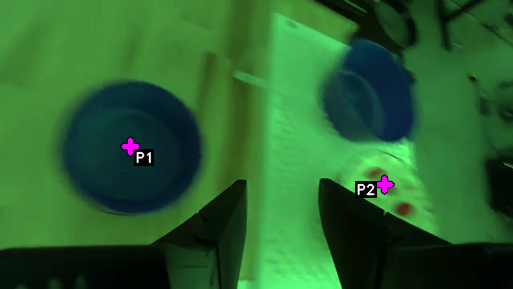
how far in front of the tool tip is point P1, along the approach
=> roughly 140 millimetres
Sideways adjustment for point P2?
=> 110 millimetres to the right
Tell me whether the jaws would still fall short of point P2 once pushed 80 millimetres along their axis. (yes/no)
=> yes
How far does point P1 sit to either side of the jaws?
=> 138 millimetres to the left
